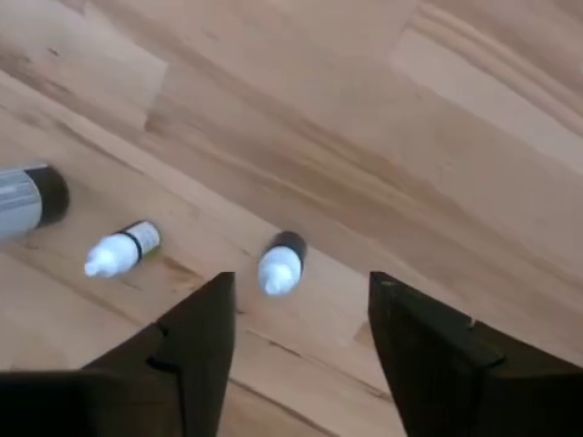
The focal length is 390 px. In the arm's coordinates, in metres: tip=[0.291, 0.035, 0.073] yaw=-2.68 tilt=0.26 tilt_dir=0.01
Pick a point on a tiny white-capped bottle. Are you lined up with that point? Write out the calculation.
Tiny white-capped bottle: pixel (281, 265)
Going straight down, the gripper lands at: (332, 217)
Offset right in the image ≈ -0.017 m
Offset up in the image ≈ -0.012 m
Image right, in the arm's axes = (cos(yaw), sin(yaw)) = (cos(-2.68), sin(-2.68)) = (-0.895, -0.445)
Image up, in the arm's axes = (-sin(yaw), cos(yaw)) = (0.445, -0.895)
Move = offset right × image right + offset up × image up = -0.017 × (-0.895, -0.445) + (-0.012) × (0.445, -0.895) = (0.010, 0.018) m
Goal = tip + move = (0.291, 0.035) + (0.010, 0.018) = (0.301, 0.053) m
Length of the move = √(0.010² + 0.018²) = 0.021 m
Lined up (within 0.02 m)? 0.021 ≥ 0.02, so no
